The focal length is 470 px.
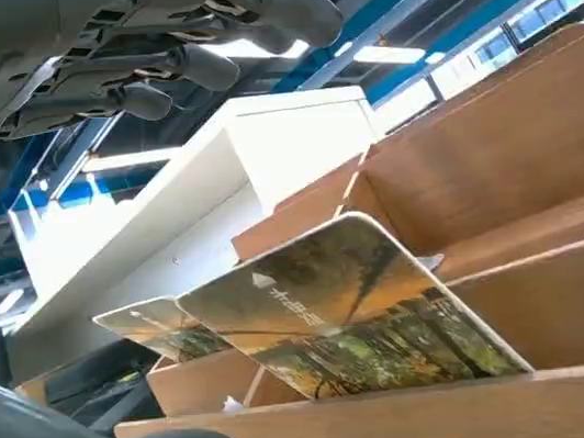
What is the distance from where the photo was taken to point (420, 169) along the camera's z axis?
0.21 m

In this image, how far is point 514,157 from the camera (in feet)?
0.61

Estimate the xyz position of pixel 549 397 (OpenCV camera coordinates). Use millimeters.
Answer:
(40, 28, 78)

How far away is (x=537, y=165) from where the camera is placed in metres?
0.18

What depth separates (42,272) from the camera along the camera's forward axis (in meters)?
3.57

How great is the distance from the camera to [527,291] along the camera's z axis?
0.331ft

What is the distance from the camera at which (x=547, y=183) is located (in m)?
0.18

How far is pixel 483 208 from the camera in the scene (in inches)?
7.81

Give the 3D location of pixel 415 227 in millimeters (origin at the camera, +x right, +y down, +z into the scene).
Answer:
(53, 4, 215)

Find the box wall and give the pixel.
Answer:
(475,422)

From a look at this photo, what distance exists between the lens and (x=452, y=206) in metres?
0.20
